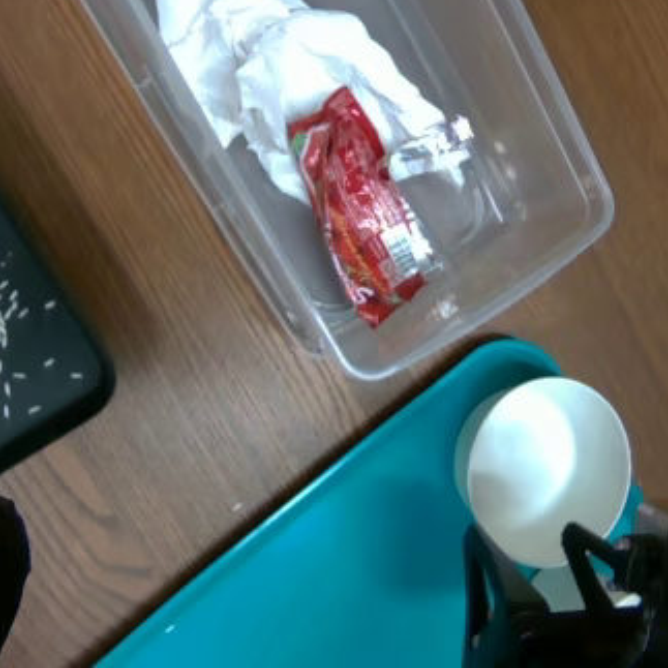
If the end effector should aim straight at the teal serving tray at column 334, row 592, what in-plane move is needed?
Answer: left by 0.009 m, down by 0.289 m
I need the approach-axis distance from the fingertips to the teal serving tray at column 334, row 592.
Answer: about 0.234 m
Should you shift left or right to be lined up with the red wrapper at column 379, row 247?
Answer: right
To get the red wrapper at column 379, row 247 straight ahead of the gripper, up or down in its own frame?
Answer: down
